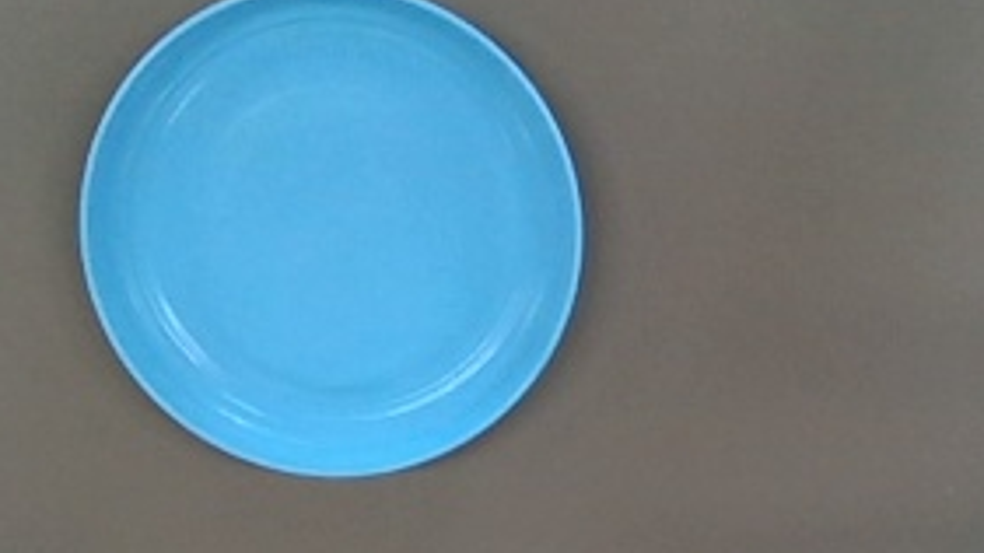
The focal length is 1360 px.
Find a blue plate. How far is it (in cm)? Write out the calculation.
Pixel: (330, 218)
Endpoints: (82, 227), (579, 227)
Size in the image = 579 - 82 = 497 px
True size ≈ 20.1 cm
Depth = focal length × true size / size in the image = 1360 × 20.1 / 497 = 55.0 cm
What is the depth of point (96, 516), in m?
0.599
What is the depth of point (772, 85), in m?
0.549
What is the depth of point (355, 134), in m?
0.548
